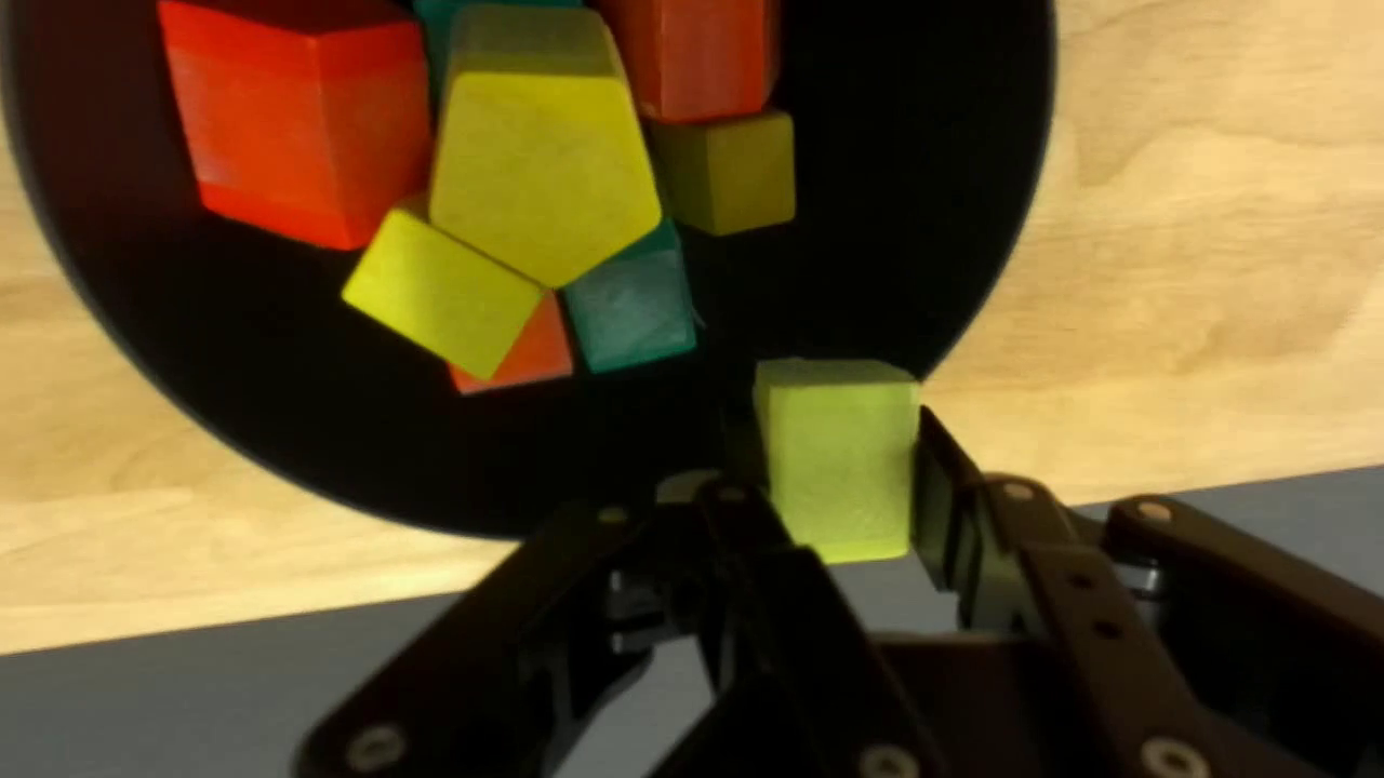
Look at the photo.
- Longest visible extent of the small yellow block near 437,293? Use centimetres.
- 2.8 centimetres.
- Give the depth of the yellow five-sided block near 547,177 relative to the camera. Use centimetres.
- 12.6 centimetres.
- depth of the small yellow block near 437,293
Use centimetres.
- 13.3 centimetres.
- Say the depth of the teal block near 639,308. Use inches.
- 6.9 inches.
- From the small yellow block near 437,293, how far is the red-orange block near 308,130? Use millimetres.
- 38 millimetres.
